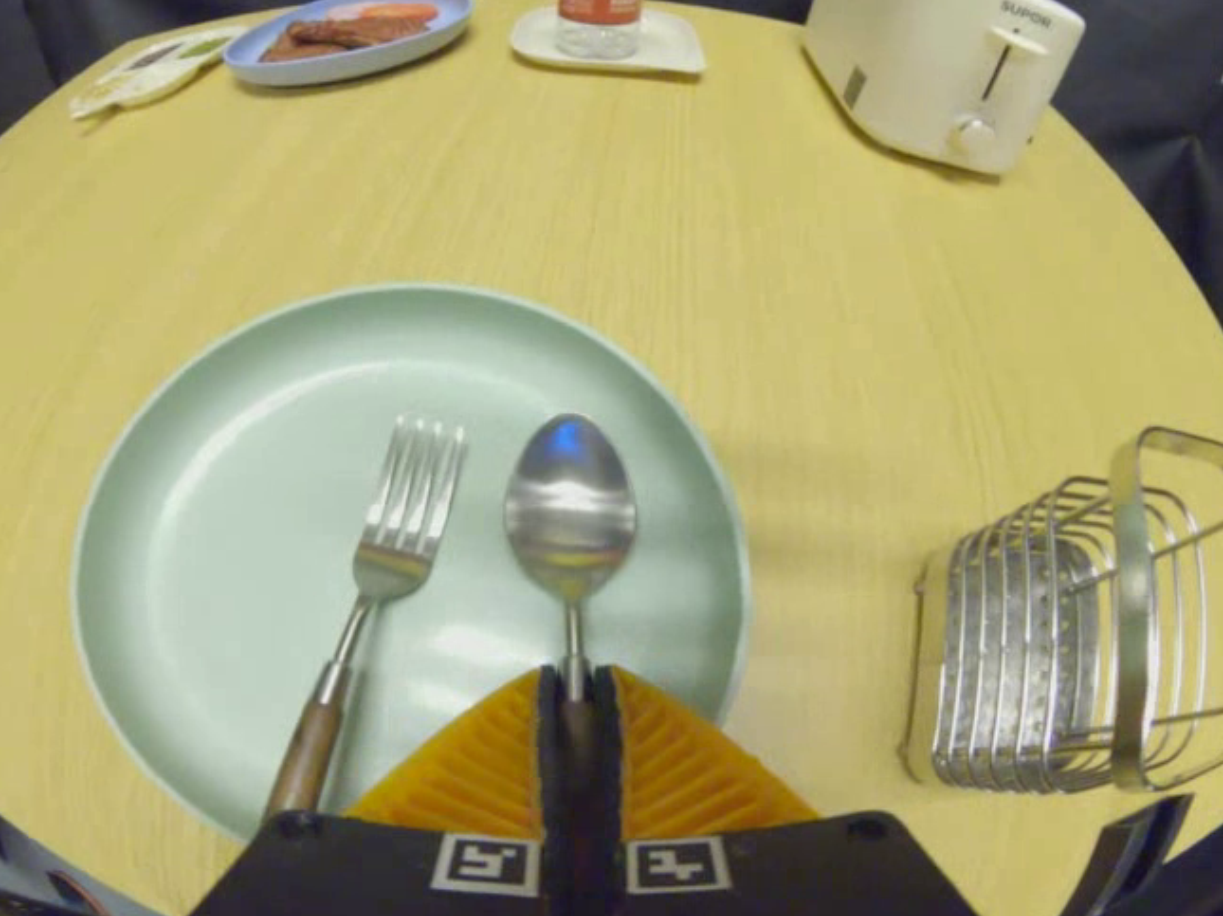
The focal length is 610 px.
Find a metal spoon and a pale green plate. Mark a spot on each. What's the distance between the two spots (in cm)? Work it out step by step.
Metal spoon: at (569, 511), depth ≈ 16.7 cm
Pale green plate: at (217, 549), depth ≈ 15.9 cm
Offset in the image plane ≈ 11.2 cm
Depth offset = 16.7 - 15.9 = 0.8 cm
Distance = sqrt(offset in the image plane^2 + depth offset^2) = sqrt(11.2^2 + 0.8^2) = 11.2 cm
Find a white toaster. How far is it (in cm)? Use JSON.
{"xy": [937, 48], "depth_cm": 24.1}
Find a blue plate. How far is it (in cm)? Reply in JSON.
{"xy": [351, 69], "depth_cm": 32.0}
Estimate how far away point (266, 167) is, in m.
0.282
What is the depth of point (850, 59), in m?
0.319
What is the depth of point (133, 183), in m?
0.277
